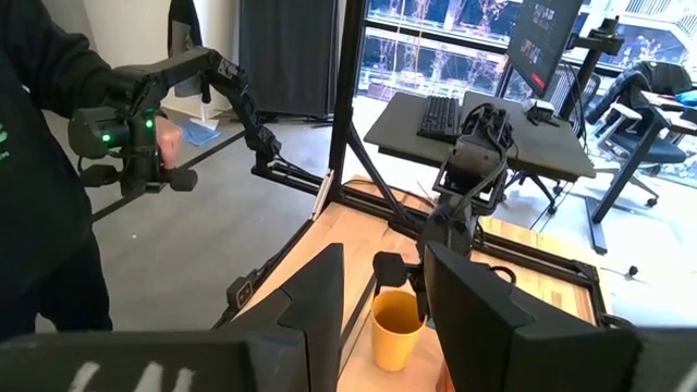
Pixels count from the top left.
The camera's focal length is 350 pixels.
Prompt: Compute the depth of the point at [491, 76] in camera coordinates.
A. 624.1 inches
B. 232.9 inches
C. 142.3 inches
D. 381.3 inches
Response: C

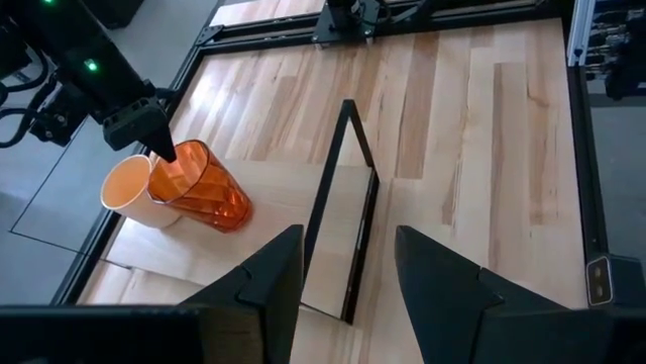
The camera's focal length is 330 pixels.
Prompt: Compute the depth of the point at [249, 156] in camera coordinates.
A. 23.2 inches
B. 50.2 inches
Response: A

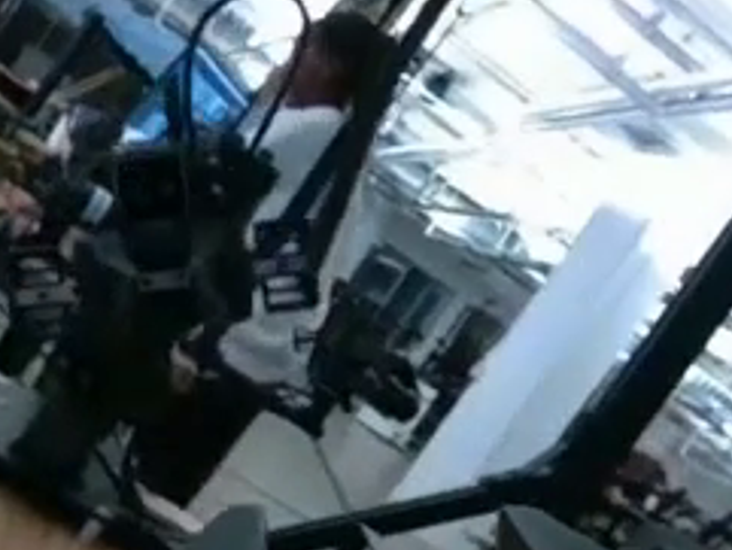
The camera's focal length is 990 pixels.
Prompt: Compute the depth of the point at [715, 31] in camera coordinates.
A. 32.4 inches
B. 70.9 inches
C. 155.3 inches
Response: C

